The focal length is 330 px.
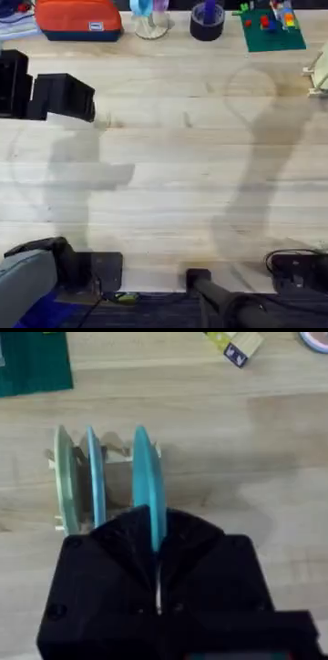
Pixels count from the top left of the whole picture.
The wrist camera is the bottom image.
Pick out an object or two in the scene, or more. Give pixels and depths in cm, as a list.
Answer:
- small wooden dish rack (61,460): 26.9 cm

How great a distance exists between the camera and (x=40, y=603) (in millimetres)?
374

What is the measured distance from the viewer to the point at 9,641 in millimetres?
369

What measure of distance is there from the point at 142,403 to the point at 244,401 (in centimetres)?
12.6

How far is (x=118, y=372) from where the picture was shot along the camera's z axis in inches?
15.56

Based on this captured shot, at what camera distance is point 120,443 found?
391mm

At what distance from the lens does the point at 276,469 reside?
41.2 centimetres

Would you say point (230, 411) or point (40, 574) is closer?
point (40, 574)

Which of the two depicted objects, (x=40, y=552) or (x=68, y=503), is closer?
(x=68, y=503)

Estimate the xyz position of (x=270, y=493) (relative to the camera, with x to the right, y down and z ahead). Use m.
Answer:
(0.129, -0.004, 0.410)

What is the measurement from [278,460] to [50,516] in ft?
0.920

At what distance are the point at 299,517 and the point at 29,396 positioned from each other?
1.159 ft

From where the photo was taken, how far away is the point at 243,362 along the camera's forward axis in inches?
15.58

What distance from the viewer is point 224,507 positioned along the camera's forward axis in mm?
403

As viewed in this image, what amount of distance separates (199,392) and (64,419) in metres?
0.166

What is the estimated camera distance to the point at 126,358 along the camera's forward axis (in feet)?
1.303

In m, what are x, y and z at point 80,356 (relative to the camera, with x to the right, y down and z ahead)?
(-0.099, -0.167, 0.391)
